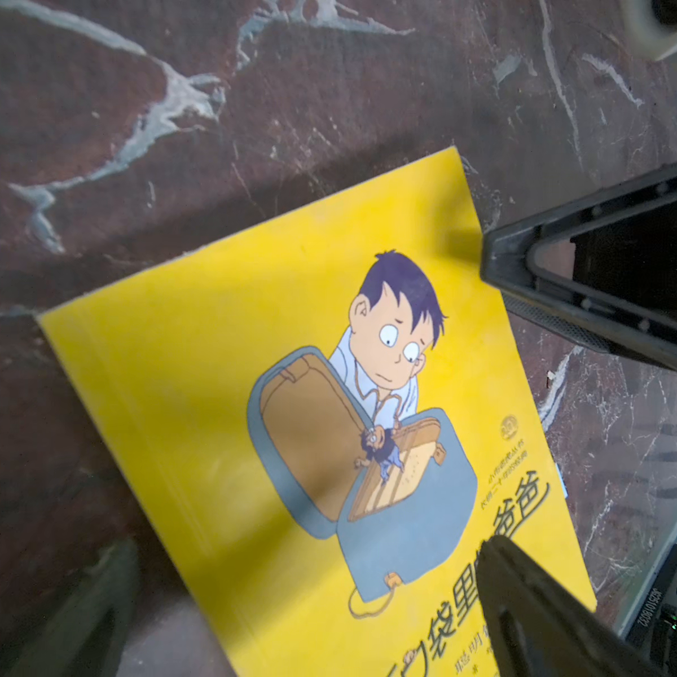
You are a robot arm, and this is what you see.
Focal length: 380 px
how far till the fingertips are even with the yellow book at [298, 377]
Roughly is fine. Don't use digits. Answer: three centimetres
Vertically, in the tool's frame, how far is it from the tool tip's line to the yellow book? Roughly is fine. Don't use digits. Answer: up: three centimetres
